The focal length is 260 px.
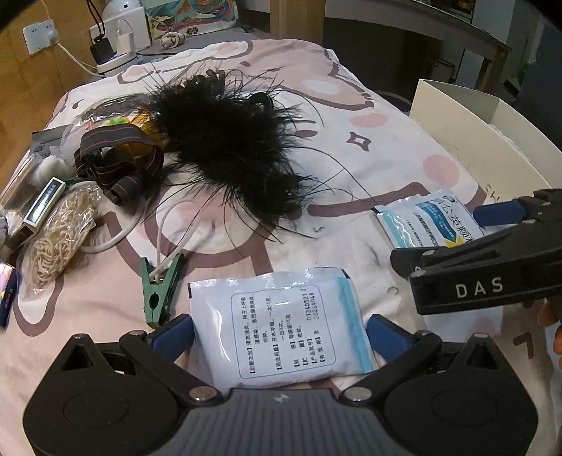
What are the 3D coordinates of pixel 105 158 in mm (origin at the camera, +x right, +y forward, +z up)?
(-149, 175, 83)

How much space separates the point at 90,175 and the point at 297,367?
232 mm

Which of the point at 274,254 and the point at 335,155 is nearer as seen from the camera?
the point at 274,254

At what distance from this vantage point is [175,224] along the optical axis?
0.620 feet

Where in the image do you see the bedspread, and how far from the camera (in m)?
(315,141), 0.242 m

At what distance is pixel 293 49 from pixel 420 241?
497 mm

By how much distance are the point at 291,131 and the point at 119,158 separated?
0.567 feet

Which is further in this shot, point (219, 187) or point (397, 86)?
point (397, 86)

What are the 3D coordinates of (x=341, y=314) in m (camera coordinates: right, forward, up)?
(0.035, 0.144, -0.034)

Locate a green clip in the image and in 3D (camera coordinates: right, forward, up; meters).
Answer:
[158,290], at (-0.076, 0.150, -0.023)

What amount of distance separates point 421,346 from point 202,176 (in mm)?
207

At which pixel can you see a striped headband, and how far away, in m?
(116, 154), 0.178 m

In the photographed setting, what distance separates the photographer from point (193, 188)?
0.208m

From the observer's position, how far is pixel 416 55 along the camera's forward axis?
1147 millimetres

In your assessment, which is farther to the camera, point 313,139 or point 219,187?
point 313,139

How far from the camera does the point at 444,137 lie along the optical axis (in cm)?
25.6

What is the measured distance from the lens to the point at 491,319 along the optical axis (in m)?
0.138

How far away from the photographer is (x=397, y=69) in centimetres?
130.9

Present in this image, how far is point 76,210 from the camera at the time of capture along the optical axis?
0.562 feet

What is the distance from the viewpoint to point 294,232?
0.182 m

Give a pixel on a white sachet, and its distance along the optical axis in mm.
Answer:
[281, 327], 138 mm
